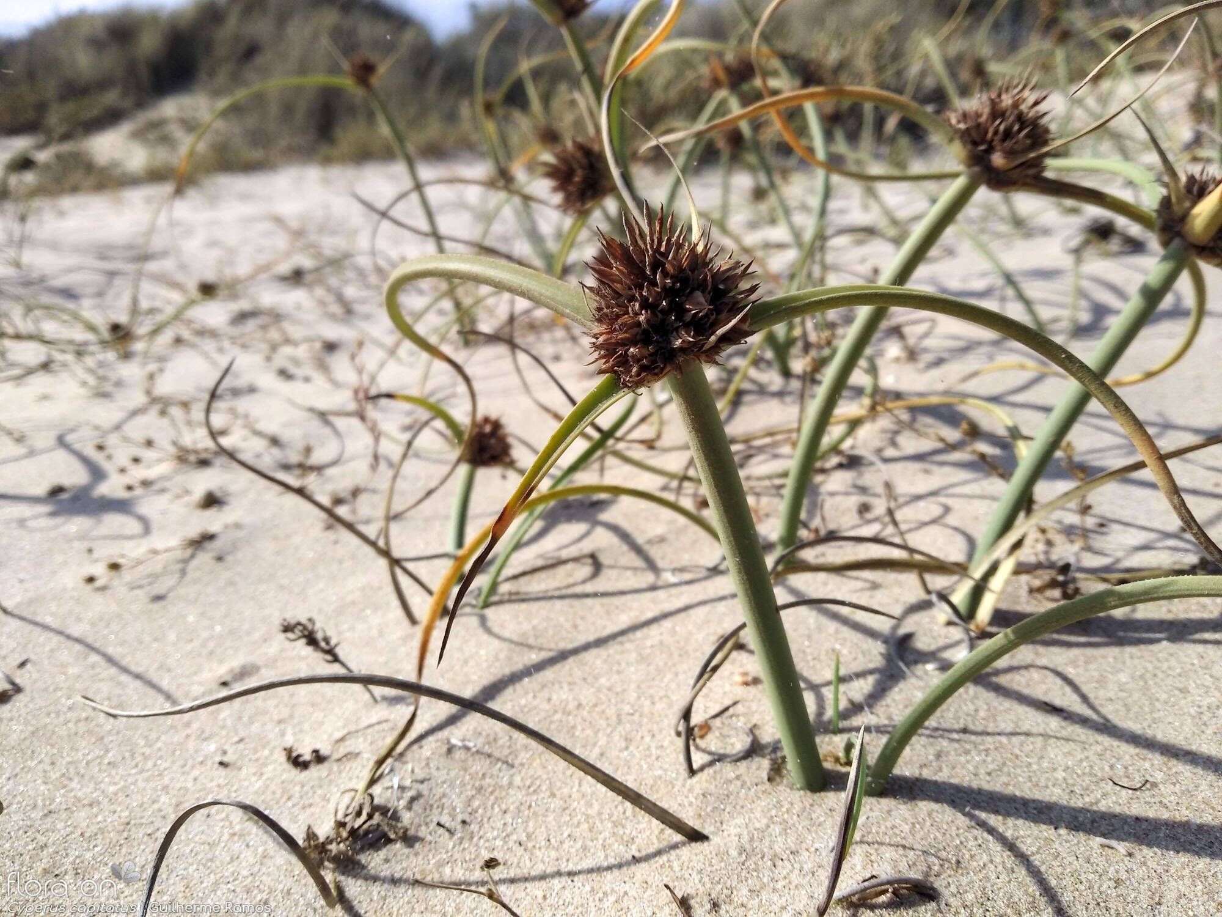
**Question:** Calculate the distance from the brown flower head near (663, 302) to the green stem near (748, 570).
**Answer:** approximately 5.7 centimetres

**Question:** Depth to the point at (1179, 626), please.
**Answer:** approximately 23.3 centimetres

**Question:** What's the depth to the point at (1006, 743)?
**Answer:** approximately 20.9 centimetres

